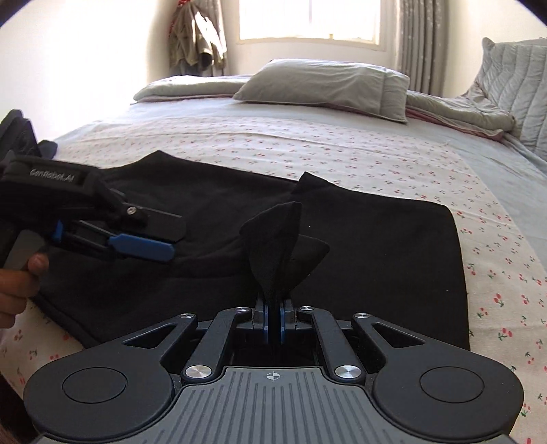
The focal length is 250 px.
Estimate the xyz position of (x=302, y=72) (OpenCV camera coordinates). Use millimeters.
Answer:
(100, -624, 827)

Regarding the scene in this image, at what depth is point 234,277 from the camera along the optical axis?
19.8 centimetres

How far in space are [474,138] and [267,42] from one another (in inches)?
84.91

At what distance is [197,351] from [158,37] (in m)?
2.736

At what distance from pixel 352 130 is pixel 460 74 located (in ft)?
6.098

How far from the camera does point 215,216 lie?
10.32 inches

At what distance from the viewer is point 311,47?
1.933 m

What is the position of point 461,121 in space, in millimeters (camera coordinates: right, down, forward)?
(797, -496, 798)

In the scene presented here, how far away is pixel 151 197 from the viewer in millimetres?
296

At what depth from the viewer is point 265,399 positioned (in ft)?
0.154

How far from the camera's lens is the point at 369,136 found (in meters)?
0.565

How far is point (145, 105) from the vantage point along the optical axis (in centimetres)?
108.4

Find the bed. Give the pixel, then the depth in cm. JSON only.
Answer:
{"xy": [392, 153], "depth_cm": 45.6}

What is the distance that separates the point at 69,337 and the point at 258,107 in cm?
88.2

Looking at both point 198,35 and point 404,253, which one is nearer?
point 404,253

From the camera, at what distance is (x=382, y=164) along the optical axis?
0.410 meters

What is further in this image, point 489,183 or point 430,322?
point 489,183

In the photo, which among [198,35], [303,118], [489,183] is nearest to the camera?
[489,183]

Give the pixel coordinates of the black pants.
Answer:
[376, 246]
